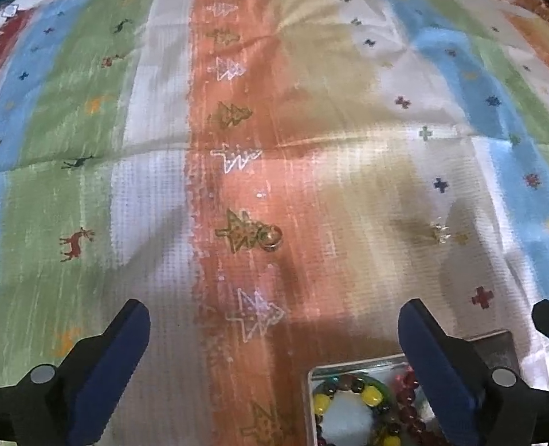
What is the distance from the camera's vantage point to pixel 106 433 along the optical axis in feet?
0.611

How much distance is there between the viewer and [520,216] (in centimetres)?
30.6

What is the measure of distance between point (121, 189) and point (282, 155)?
0.461ft

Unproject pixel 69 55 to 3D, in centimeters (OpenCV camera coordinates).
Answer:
(-26.8, -21.5, 36.4)

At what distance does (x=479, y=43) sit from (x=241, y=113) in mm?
446

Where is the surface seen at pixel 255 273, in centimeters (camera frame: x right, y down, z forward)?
(-1.4, 3.8, 26.1)

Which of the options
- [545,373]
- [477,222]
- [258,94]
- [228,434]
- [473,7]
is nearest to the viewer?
[228,434]

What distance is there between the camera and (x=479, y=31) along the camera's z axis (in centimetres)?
48.8

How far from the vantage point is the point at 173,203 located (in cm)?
27.7

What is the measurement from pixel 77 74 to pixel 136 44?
8.4cm

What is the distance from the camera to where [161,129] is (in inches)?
12.55

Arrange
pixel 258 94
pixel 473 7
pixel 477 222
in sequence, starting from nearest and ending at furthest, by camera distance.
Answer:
pixel 477 222
pixel 258 94
pixel 473 7

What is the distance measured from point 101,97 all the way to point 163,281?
0.223m

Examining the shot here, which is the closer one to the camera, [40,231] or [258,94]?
[40,231]

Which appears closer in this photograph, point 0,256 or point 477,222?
point 0,256

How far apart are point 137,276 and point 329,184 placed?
178mm

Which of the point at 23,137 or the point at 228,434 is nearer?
the point at 228,434

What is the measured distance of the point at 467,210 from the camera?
302 mm

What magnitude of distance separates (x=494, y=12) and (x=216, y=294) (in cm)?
78.3

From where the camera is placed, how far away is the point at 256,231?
10.94 inches

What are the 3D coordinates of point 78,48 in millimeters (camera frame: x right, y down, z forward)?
(-260, -229, 372)

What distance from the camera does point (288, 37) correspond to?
40.4 centimetres

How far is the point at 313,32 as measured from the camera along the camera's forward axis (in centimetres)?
41.3
